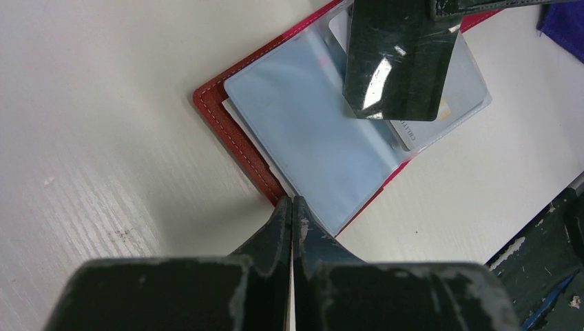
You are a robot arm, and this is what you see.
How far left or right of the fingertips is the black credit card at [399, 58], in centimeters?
right 5.5 centimeters
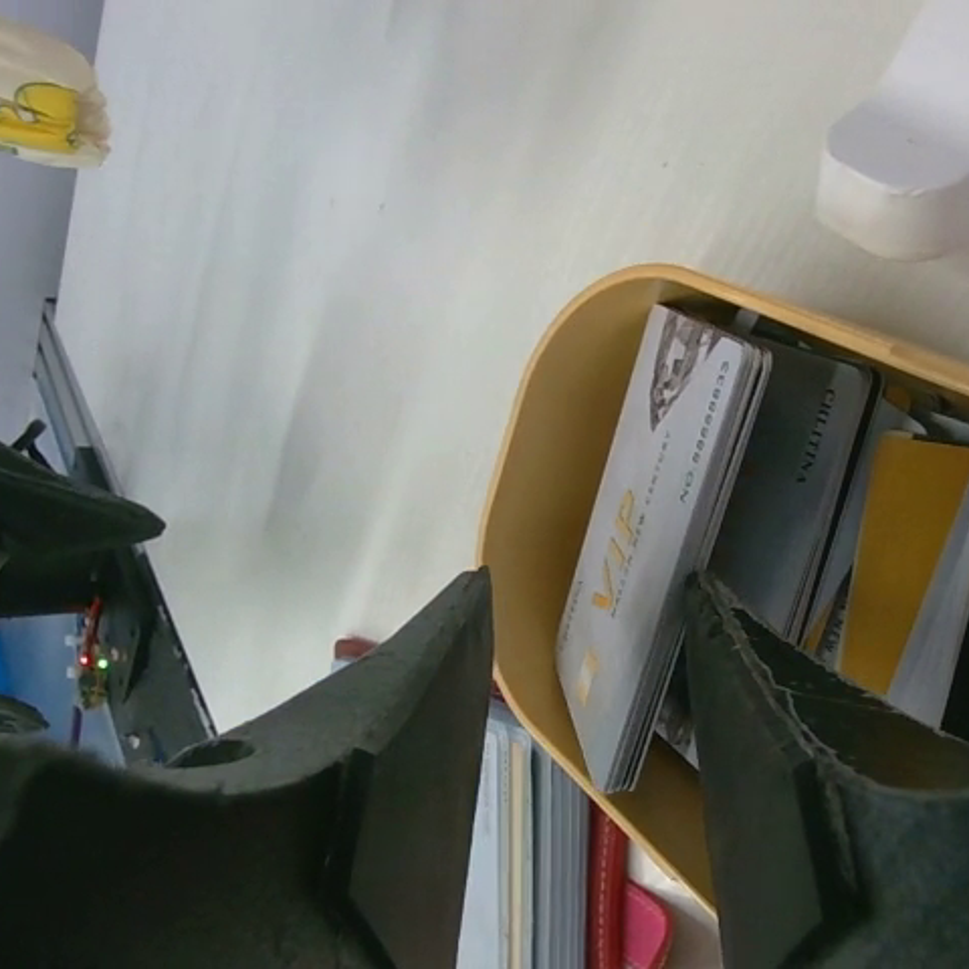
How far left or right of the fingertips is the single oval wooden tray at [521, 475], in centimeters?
left 1.5 centimeters
